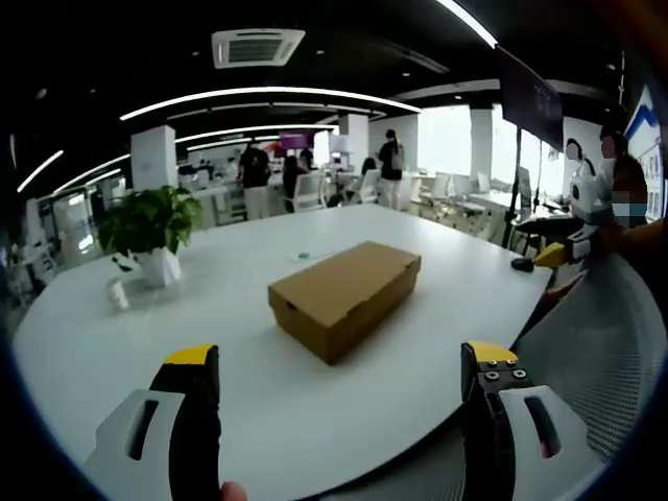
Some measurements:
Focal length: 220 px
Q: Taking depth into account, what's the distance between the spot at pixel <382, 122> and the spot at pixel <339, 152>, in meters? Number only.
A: 3.63
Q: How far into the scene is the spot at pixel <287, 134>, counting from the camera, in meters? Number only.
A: 3.17
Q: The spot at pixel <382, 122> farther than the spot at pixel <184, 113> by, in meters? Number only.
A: 2.95
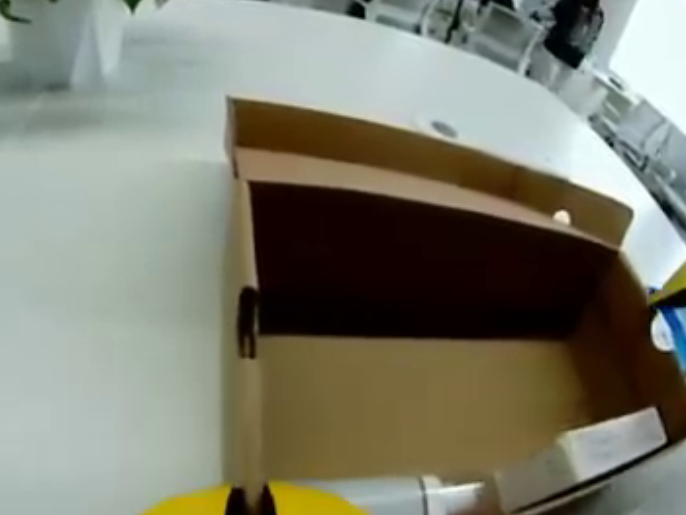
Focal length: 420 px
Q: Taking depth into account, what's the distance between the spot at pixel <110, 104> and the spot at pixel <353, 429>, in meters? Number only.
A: 0.39
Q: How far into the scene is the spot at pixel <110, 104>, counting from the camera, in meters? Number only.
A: 0.37
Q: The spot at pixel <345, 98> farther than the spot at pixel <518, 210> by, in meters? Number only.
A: 0.14
